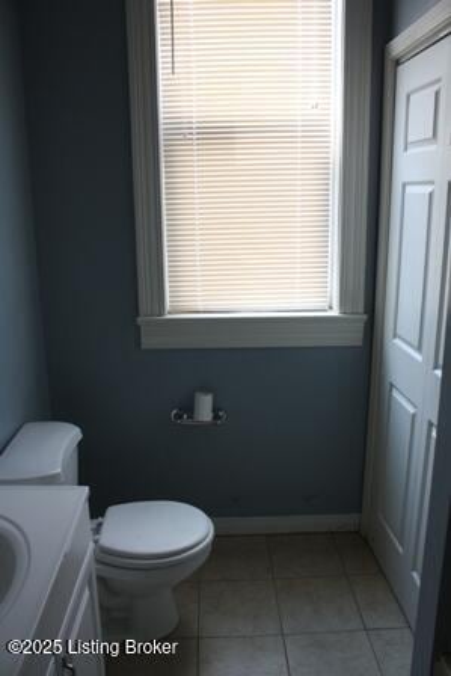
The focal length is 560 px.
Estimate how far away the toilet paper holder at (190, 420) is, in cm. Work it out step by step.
Edge pixels: (170, 416), (225, 417)
True span ≈ 23.7 cm
Apparent span = √((225 - 170)² + (417 - 416)²) = 55 px
Distance from the camera = focal length × true span / apparent span = 560 × 23.7 / 55 = 241.3 cm
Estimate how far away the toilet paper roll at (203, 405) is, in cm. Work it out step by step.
Edge pixels: (203, 391), (202, 422)
True span ≈ 12.9 cm
Apparent span = √((203 - 202)² + (422 - 391)²) = 31 px
Distance from the camera = focal length × true span / apparent span = 560 × 12.9 / 31 = 233.0 cm
